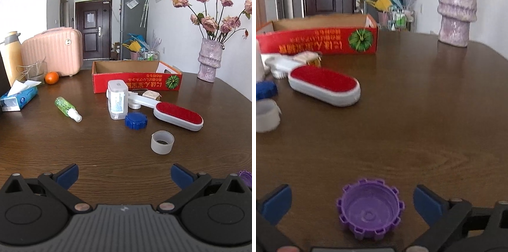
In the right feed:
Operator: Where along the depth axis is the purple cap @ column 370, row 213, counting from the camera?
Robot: Around 17.5 centimeters.
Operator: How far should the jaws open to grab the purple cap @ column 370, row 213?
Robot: Around 5.4 centimeters.
